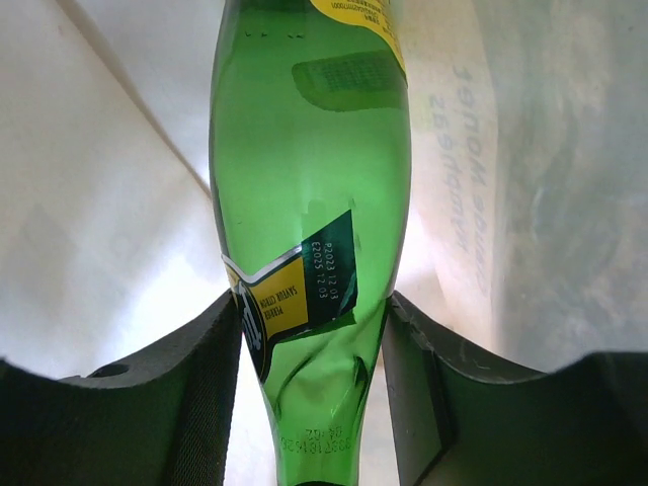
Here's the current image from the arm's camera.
### Which one is closer to the lens, the spot at column 12, row 118 or the spot at column 252, row 233, in this image?
That's the spot at column 252, row 233.

### what is distance of the spot at column 555, row 135 to the camera
No need to be exact.
136 millimeters, roughly.

### Determine whether the spot at column 83, row 188 or the spot at column 266, row 182 is closer to the camera.
That's the spot at column 266, row 182.

### depth from camera for the spot at column 298, row 116
No need to be exact.
The camera is 98 millimeters from the spot at column 298, row 116.

### i need the depth for the spot at column 335, row 169
No need to be exact.
Its depth is about 100 millimeters.

### What is the Euclidean distance between the spot at column 12, row 118 and the spot at column 555, row 135? No need to be exact.
Roughly 213 millimeters.

